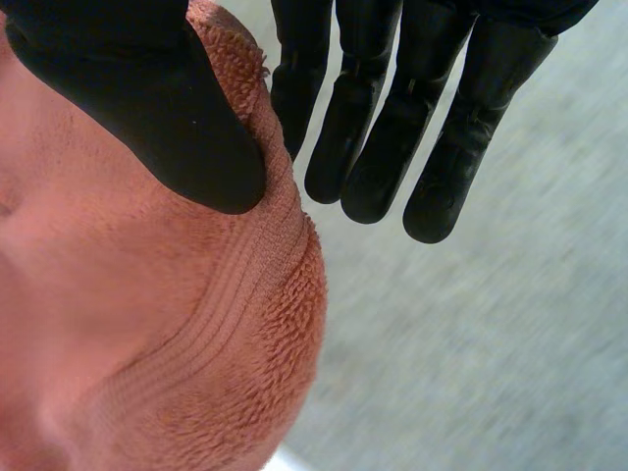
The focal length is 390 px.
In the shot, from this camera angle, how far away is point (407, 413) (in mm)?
547

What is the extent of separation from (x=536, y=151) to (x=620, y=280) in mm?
212

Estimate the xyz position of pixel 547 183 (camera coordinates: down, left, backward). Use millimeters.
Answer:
(-71, -340, -551)

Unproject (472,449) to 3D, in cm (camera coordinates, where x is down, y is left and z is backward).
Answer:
(30.4, -22.6, -53.5)

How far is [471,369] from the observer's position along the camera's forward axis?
543 millimetres

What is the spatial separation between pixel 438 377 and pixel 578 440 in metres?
0.201

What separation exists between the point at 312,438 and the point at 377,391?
0.117 meters

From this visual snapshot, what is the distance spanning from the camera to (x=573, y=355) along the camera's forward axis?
1.742ft

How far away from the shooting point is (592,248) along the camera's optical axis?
538 mm

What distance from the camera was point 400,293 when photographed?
0.561 meters

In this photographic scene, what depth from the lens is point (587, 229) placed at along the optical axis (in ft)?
1.774

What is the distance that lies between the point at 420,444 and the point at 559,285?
0.298 metres

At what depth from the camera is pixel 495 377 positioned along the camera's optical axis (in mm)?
539

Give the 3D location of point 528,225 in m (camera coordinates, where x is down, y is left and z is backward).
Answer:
(-0.010, -0.311, -0.550)

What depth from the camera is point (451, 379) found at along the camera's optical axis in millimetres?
545

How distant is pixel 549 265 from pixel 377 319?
0.255 metres

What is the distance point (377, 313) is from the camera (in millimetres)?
562

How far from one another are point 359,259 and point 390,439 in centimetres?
25.9
